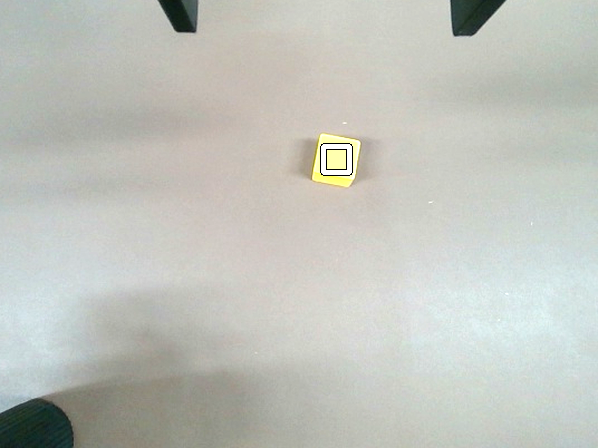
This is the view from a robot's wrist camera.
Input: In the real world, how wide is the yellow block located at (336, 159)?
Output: 51 mm
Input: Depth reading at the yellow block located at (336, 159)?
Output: 520 mm
